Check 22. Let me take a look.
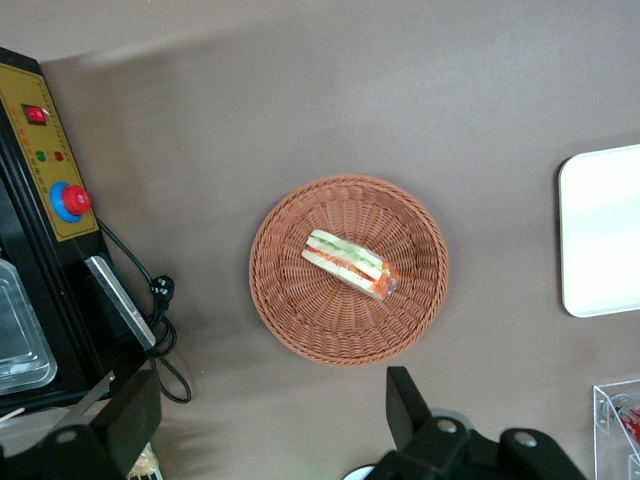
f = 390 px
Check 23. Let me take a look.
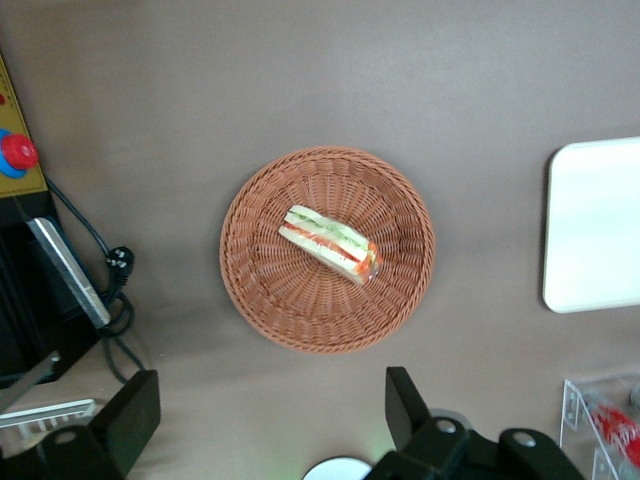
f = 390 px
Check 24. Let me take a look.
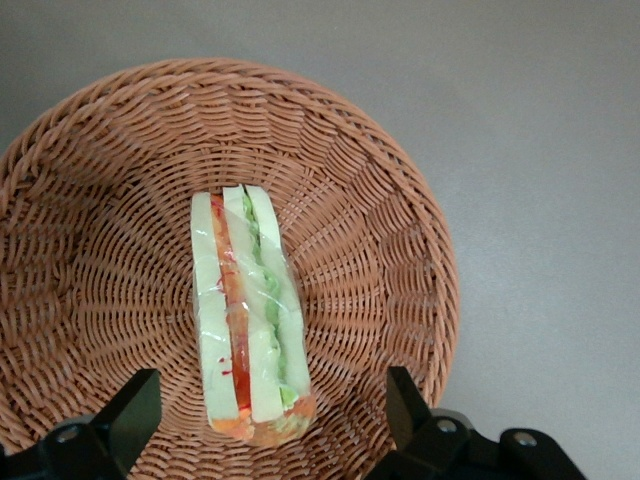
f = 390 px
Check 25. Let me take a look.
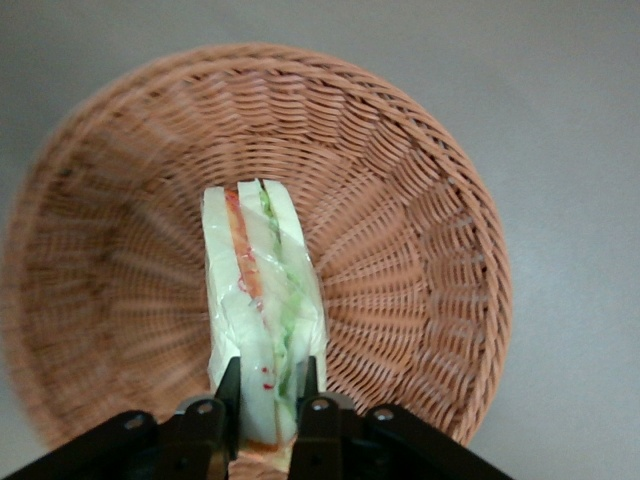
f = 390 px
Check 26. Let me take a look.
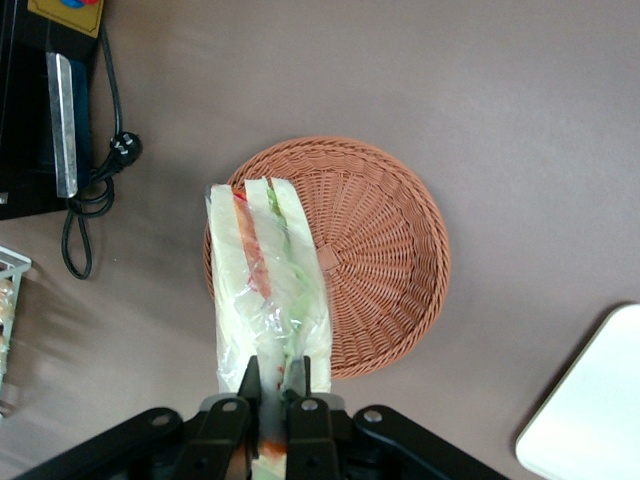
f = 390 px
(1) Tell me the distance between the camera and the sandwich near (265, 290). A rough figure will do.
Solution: 16 centimetres
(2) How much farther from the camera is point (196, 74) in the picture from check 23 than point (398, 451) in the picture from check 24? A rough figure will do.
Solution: 43 centimetres
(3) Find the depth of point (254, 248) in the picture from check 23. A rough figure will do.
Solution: 57 centimetres
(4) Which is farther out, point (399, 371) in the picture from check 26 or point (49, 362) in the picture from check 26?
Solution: Point (49, 362) in the picture from check 26
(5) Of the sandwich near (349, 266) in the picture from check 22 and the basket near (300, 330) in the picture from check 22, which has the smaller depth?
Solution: The sandwich
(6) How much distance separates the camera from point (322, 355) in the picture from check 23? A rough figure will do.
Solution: 63 centimetres
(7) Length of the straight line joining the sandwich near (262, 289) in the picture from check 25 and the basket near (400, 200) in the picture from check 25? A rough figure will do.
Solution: 13 centimetres
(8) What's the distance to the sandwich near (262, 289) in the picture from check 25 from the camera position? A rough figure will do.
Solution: 16 centimetres
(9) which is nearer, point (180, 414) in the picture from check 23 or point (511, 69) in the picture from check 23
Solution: Point (511, 69) in the picture from check 23
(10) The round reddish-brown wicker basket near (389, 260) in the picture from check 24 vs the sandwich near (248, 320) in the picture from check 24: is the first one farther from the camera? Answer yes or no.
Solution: Yes
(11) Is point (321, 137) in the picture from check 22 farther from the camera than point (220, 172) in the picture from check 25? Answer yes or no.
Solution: Yes
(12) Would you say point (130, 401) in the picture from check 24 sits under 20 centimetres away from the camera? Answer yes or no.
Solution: Yes
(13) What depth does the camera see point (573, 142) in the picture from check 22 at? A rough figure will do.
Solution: 58 centimetres
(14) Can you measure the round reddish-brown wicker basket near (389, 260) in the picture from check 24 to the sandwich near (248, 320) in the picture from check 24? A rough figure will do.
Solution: 12 centimetres
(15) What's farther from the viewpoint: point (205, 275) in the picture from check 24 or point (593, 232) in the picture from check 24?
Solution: Point (593, 232) in the picture from check 24
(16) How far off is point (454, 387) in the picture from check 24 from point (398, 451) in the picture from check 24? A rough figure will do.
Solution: 23 centimetres
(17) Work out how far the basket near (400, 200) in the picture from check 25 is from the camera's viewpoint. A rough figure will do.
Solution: 25 centimetres
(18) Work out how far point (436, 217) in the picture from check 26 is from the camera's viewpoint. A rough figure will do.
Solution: 43 centimetres
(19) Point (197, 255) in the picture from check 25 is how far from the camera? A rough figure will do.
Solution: 26 centimetres
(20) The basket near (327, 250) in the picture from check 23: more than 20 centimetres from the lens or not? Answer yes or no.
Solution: Yes
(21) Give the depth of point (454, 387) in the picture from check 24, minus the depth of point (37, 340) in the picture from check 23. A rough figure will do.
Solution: -15 centimetres
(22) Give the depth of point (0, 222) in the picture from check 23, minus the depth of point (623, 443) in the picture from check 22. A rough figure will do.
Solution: -26 centimetres
